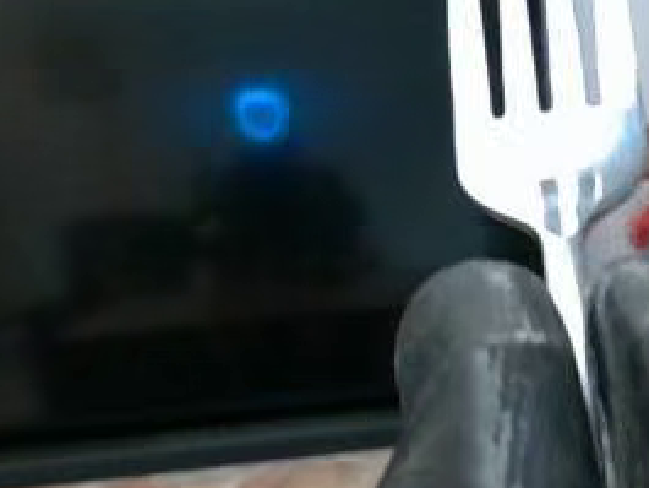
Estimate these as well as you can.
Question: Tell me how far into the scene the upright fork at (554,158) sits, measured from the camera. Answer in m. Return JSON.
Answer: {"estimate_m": 0.114}

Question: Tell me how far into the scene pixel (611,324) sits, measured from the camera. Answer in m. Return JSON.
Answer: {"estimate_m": 0.081}

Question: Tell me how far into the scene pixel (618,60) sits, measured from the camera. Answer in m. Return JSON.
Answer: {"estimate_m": 0.116}

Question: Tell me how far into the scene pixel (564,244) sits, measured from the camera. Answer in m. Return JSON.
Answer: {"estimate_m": 0.115}

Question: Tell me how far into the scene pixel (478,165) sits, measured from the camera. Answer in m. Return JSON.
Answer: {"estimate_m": 0.123}

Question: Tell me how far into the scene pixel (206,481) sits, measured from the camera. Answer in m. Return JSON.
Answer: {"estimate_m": 0.827}

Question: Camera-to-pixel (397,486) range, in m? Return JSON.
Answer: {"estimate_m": 0.072}

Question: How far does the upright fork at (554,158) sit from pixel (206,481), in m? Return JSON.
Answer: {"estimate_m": 0.754}

